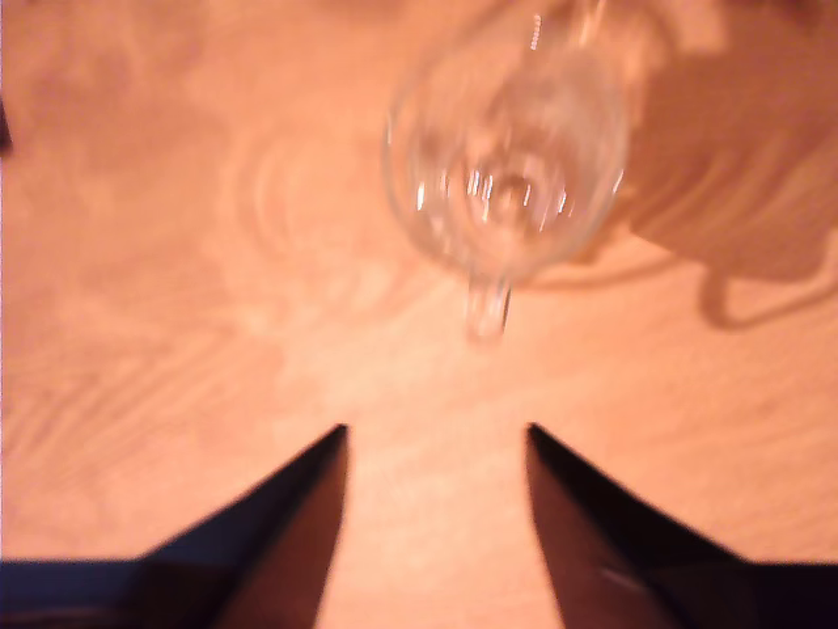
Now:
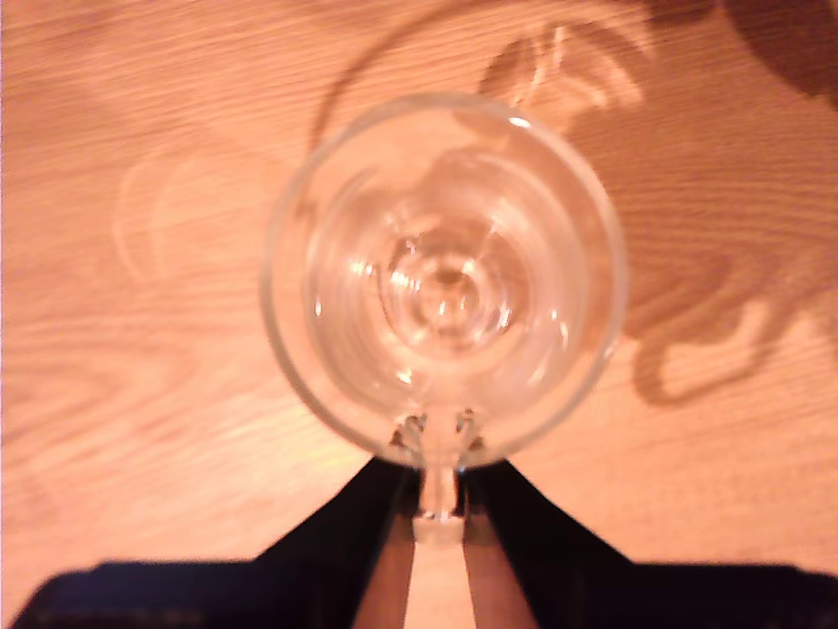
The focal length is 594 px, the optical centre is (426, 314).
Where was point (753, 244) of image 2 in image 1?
[729, 137]
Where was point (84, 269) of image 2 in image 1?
[202, 240]
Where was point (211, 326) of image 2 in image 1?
[300, 271]
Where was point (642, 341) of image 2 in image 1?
[645, 232]
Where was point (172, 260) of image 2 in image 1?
[265, 223]
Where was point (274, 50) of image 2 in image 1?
[324, 49]
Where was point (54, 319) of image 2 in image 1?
[184, 281]
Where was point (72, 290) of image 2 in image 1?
[196, 257]
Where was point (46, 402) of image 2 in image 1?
[185, 347]
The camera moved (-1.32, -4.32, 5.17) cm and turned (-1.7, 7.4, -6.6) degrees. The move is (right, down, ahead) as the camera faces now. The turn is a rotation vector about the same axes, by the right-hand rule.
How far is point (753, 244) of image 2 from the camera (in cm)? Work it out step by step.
Match in image 1: (729, 137)
Lens distortion: small
With the camera's turn undone = (729, 137) rotated by (1.7, -7.4, 6.6) degrees = (658, 158)
Shift in x = 658 - 753 = -95 px
Pixels from centre = 658 - 426 = 232 px
Depth = (focal length × move right - pixels from centre × move ahead) / shift = (594 × (-1.32) - 232 × 5.17) / (-95) = (-784.08 - 1199.44) / (-95) = -1983.52 / (-95) = 20.9 cm
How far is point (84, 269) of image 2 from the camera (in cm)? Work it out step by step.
Match in image 1: (202, 240)
Lens distortion: small
With the camera's turn undone = (202, 240) rotated by (1.7, -7.4, 6.6) degrees = (120, 186)
Shift in y = 186 - 269 = -83 px
Pixels from centre = 186 - 314 = -128 px
Depth = (focal length × move down - pixels from centre × move ahead) / shift = (594 × (-4.32) - (-128) × 5.17) / (-83) = (-2566.08 - (-661.76)) / (-83) = -1904.32 / (-83) = 22.9 cm
